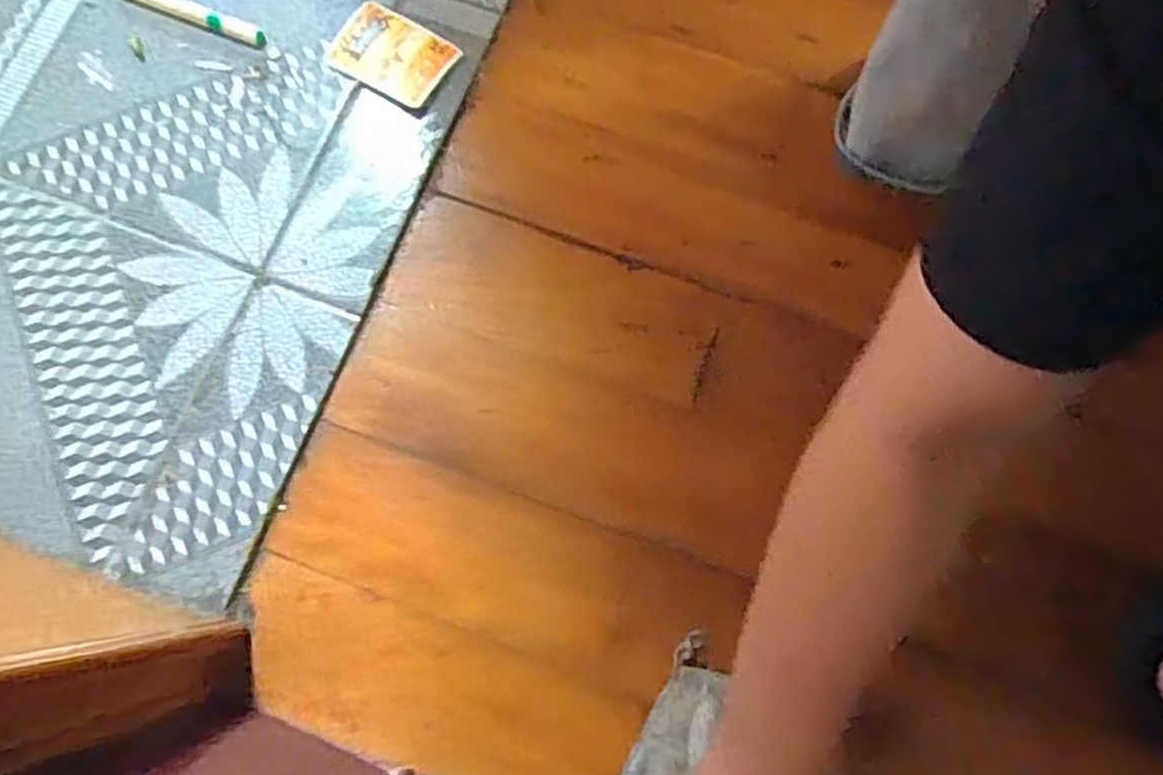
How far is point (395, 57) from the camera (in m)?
0.588
